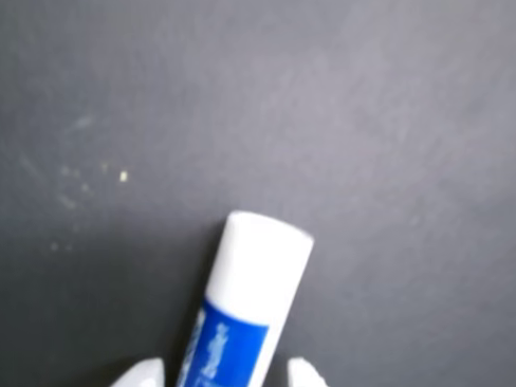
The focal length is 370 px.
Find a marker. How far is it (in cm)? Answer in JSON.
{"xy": [263, 252], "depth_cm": 7.3}
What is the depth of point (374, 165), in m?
0.086
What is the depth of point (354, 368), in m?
0.094
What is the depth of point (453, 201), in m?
0.089
